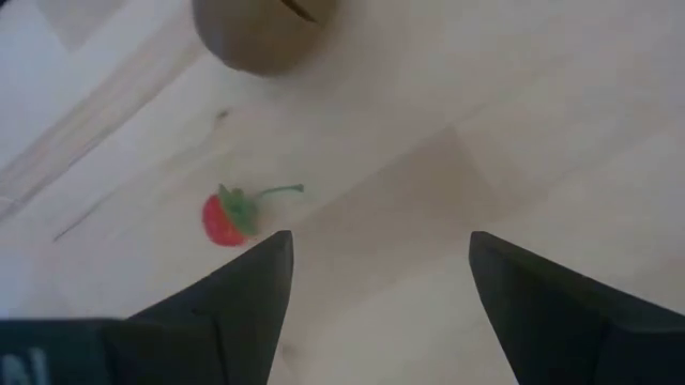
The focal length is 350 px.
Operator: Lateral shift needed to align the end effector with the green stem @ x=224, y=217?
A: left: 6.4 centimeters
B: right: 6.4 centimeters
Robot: A: left: 6.4 centimeters
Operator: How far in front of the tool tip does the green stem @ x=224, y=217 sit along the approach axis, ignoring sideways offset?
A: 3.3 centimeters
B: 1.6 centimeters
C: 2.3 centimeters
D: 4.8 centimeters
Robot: D: 4.8 centimeters
